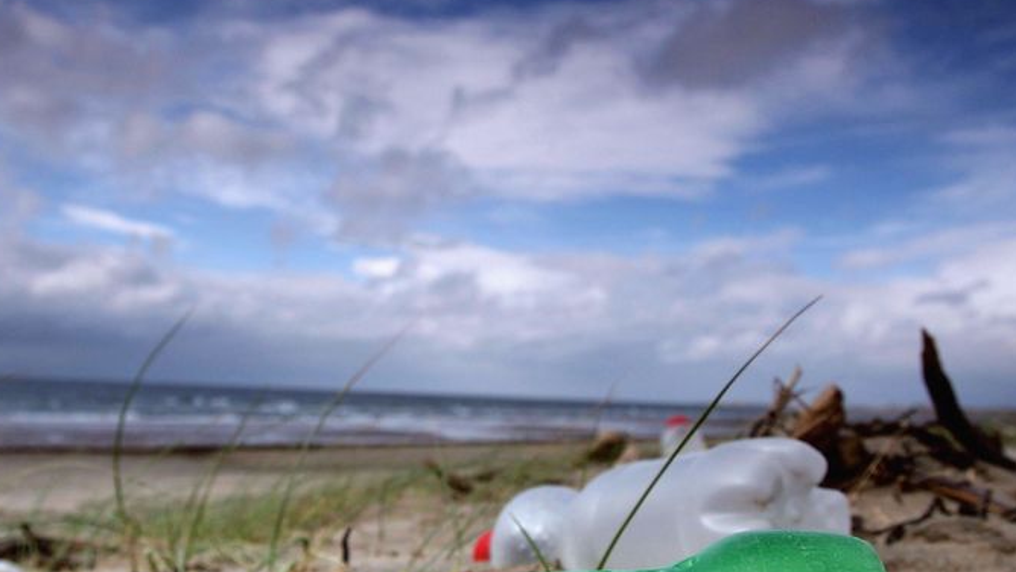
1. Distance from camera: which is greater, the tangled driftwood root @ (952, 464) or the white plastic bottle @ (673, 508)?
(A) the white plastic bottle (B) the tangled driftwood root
(B)
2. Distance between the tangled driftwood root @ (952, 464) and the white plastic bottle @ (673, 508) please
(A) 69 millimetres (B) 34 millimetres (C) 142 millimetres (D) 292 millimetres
(D)
